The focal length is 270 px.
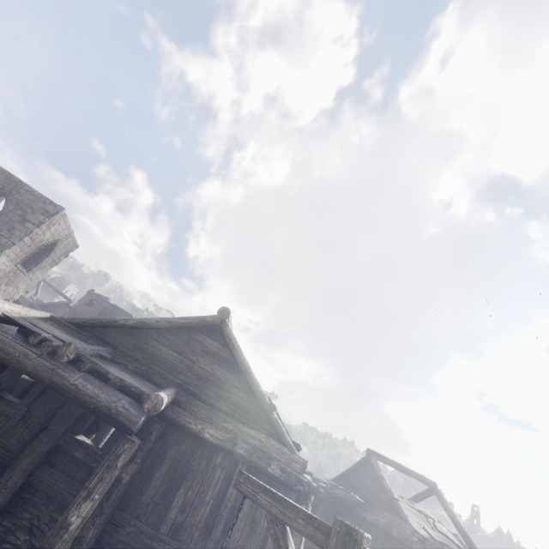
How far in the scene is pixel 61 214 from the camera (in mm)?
19438

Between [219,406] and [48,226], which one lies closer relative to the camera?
[219,406]

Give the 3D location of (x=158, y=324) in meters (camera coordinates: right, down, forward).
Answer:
(-3.74, 1.61, 8.83)

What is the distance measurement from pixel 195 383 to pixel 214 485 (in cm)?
271

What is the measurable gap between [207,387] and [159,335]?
223cm

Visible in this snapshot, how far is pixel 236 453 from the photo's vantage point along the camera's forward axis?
775 centimetres

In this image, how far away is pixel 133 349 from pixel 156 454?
302cm

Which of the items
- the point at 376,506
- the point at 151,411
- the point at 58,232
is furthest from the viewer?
the point at 58,232

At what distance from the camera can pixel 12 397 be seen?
24.1 feet

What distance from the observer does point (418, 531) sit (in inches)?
519

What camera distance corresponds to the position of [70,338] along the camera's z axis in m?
7.21

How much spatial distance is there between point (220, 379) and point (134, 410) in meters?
3.08

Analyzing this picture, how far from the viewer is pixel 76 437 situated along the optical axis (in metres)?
7.07

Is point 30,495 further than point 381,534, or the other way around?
point 381,534

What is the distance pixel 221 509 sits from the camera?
7.09m

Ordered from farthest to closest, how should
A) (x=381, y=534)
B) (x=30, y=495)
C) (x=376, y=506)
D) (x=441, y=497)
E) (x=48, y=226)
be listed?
(x=48, y=226), (x=441, y=497), (x=376, y=506), (x=381, y=534), (x=30, y=495)

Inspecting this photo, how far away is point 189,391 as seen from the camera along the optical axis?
8.41m

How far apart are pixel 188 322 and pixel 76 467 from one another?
174 inches

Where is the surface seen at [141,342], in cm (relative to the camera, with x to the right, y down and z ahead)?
(-421, 215, 867)

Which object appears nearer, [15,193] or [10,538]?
[10,538]

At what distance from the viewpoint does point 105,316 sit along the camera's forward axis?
3412 cm

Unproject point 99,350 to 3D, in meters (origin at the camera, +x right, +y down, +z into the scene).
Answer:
(-4.69, 2.03, 7.34)

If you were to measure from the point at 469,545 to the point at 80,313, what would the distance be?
38243 mm
